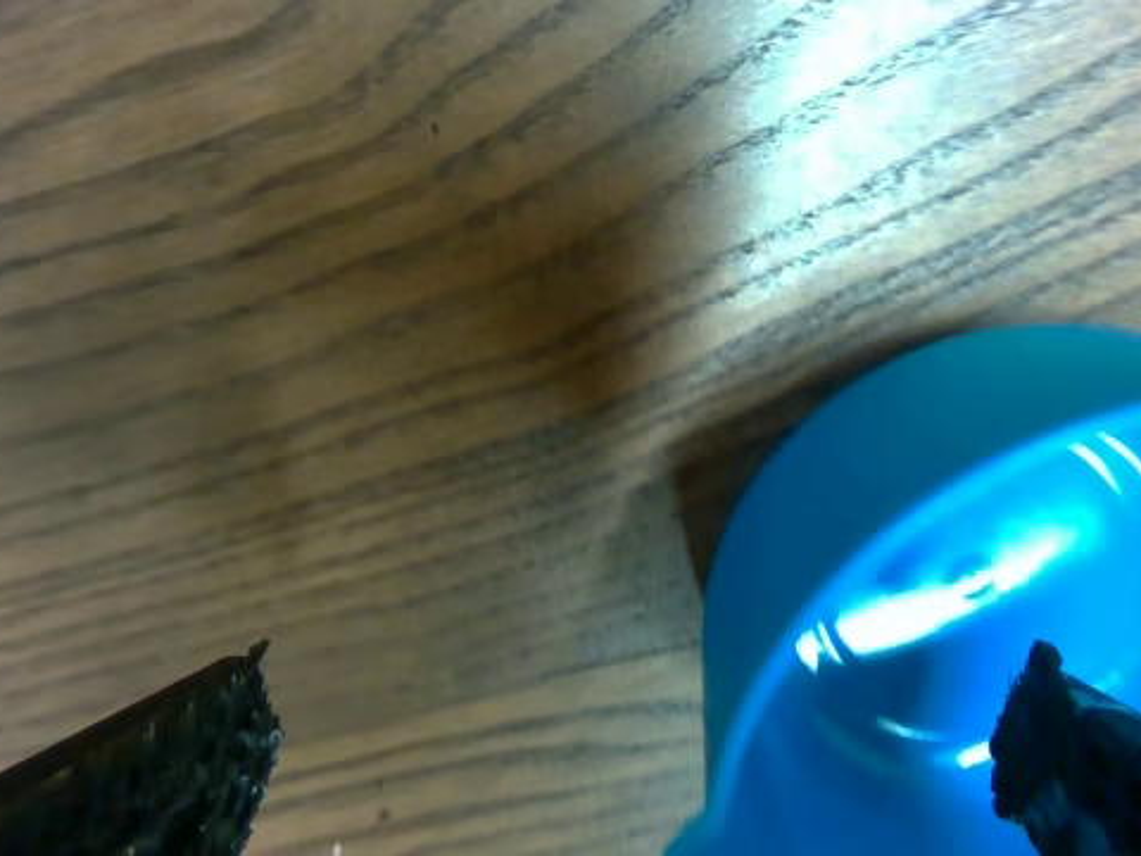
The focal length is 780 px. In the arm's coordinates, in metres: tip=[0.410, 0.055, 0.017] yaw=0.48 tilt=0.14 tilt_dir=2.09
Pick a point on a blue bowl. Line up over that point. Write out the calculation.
Blue bowl: at (1120, 495)
Spot straight below the gripper: (646, 604)
Gap right in the image ≈ 0.068 m
Gap up in the image ≈ 0.020 m
Image right, in the arm's axes = (cos(yaw), sin(yaw)) = (cos(0.48), sin(0.48)) = (0.887, 0.462)
Image up, in the arm's axes = (-sin(yaw), cos(yaw)) = (-0.462, 0.887)
Move = gap right · image right + gap up · image up = 0.068 · (0.887, 0.462) + 0.020 · (-0.462, 0.887) = (0.051, 0.049) m
New position = tip + move = (0.410, 0.055) + (0.051, 0.049) = (0.461, 0.104) m
Distance to move = √(0.051² + 0.049²) = 0.071 m
Already lined up (within 0.02 m)? 0.071 ≥ 0.02, so no
